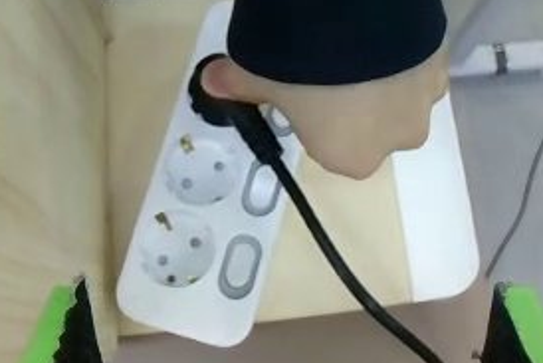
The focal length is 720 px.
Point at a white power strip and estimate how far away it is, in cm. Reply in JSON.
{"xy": [201, 252], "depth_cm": 34.3}
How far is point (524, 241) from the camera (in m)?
1.325
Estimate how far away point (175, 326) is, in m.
0.332
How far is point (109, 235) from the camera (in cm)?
38.6
